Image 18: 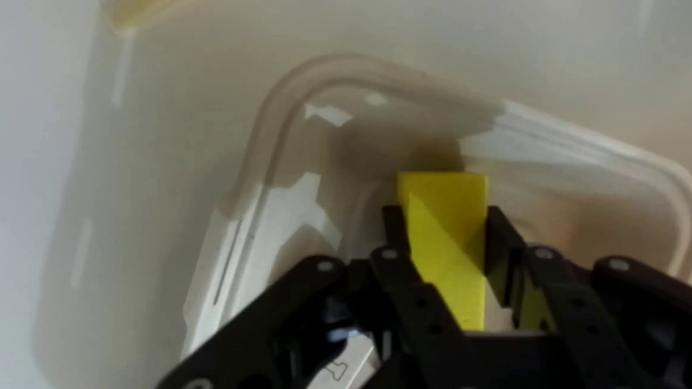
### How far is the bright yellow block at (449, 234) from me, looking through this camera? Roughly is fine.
15 centimeters

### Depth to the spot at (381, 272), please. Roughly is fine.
12 centimeters

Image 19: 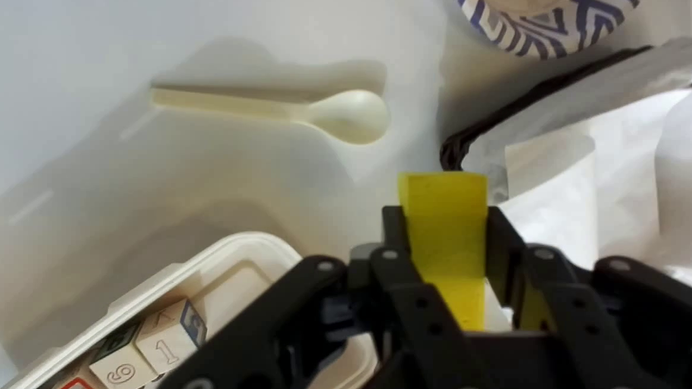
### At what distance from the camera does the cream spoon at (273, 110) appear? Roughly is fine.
28 centimeters

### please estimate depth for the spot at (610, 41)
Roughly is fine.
32 centimeters

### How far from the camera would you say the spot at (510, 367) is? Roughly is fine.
9 centimeters

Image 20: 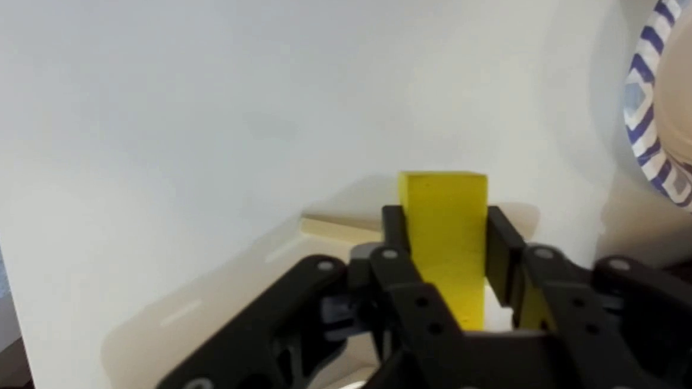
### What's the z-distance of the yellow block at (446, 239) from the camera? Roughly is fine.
15 centimeters

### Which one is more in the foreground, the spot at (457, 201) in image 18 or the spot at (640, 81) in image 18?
the spot at (457, 201) in image 18

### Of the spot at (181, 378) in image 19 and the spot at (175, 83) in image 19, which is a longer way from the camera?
the spot at (175, 83) in image 19

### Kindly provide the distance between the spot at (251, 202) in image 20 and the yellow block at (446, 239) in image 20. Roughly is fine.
14 centimeters

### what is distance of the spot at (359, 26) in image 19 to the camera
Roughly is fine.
27 centimeters

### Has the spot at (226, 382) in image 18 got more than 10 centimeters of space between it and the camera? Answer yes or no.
no

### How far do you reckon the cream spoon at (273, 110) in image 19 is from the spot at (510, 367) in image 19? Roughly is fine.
22 centimeters

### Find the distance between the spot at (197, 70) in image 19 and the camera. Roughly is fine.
26 centimeters

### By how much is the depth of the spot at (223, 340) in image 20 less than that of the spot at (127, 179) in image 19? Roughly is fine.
18 centimeters

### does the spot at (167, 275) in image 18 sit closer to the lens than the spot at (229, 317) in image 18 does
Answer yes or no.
no

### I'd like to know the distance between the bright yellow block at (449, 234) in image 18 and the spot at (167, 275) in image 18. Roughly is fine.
13 centimeters

